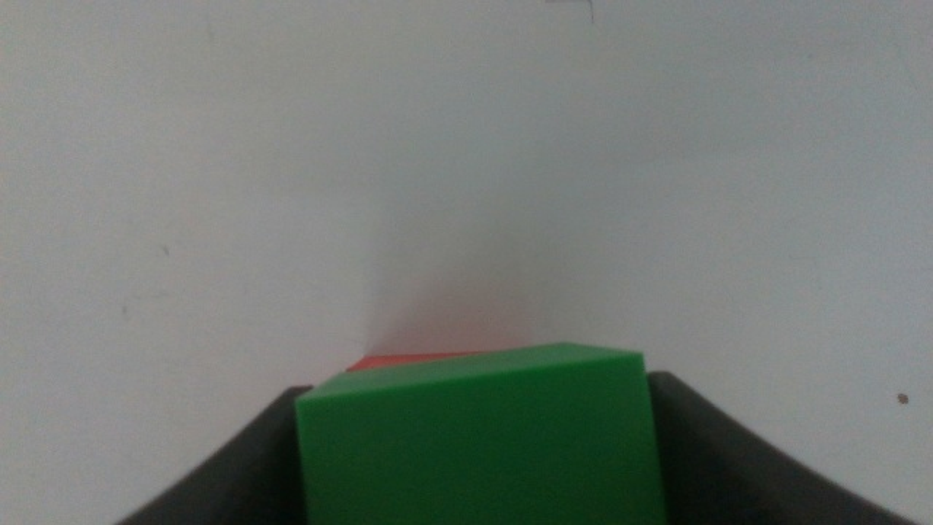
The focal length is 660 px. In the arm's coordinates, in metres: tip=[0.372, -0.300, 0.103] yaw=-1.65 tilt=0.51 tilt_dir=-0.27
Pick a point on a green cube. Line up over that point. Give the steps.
Green cube: at (490, 438)
Where the gripper would land: (494, 424)
Error right in the image ~ -0.003 m
Error up in the image ~ 0.000 m
Image right, in the arm's axes = (cos(yaw), sin(yaw)) = (cos(-1.65), sin(-1.65)) = (-0.079, -0.997)
Image up, in the arm's axes = (-sin(yaw), cos(yaw)) = (0.997, -0.079)
Move = error right * image right + error up * image up = -0.003 * (-0.079, -0.997) + 0.000 * (0.997, -0.079) = (0.000, 0.003) m
Target = tip + move = (0.372, -0.300) + (0.000, 0.003) = (0.372, -0.297) m
Distance to move = sqrt(0.000**2 + 0.003**2) = 0.003 m
Lined up already (within 0.02 m)? 0.003 < 0.02, so yes
